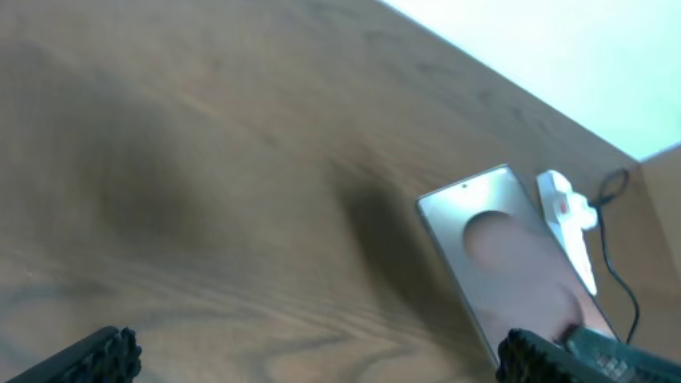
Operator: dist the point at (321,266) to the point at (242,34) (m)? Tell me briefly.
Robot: Close to 0.278m.
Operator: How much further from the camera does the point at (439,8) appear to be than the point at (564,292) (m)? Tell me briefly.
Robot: 0.420m farther.
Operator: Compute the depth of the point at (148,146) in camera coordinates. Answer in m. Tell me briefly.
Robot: Approximately 0.377m.
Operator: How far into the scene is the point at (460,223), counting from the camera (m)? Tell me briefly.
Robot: Roughly 0.309m from the viewpoint.
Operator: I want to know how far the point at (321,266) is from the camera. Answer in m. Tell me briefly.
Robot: It's about 0.428m away.
